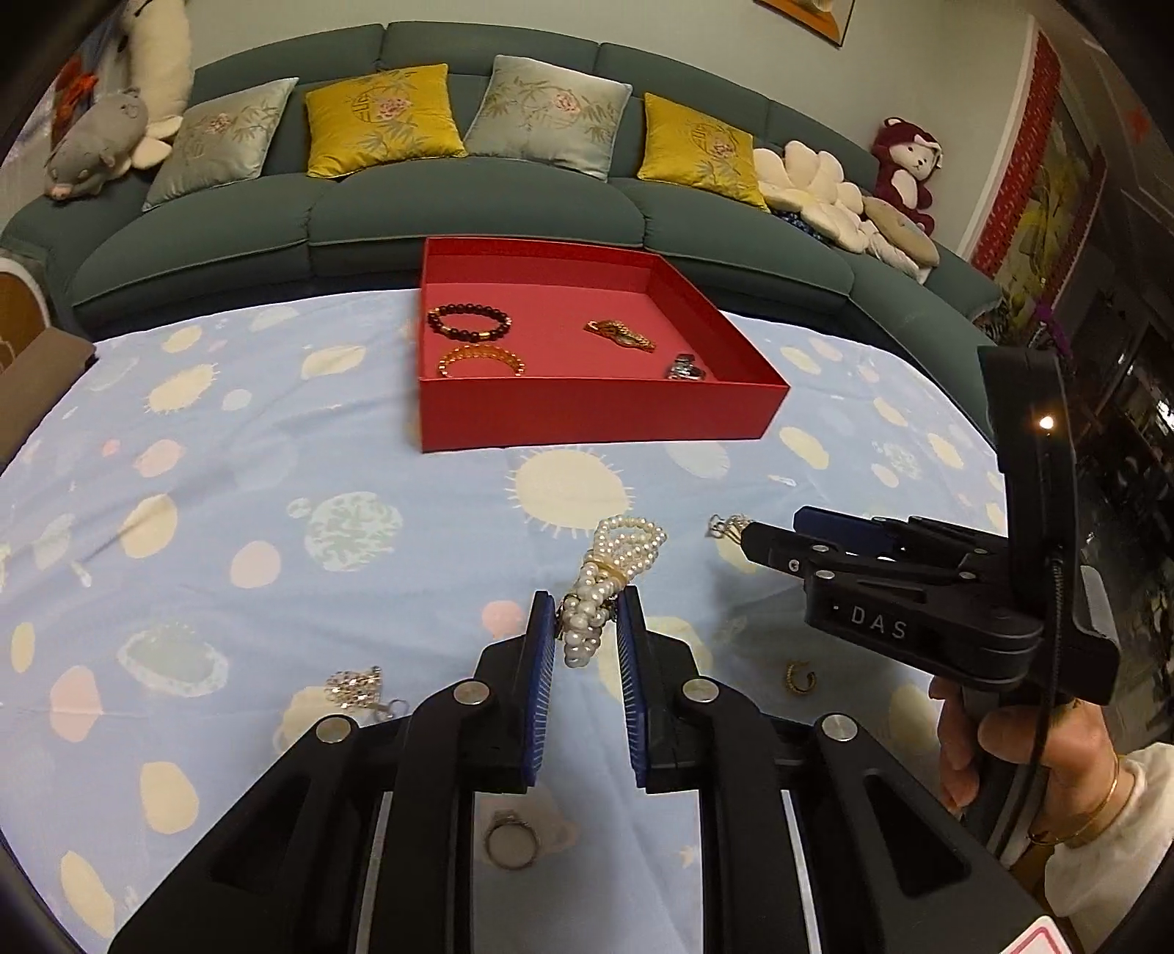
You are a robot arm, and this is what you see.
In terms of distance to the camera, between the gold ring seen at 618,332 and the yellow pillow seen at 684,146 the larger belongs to the yellow pillow.
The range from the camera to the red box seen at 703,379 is 14 inches.
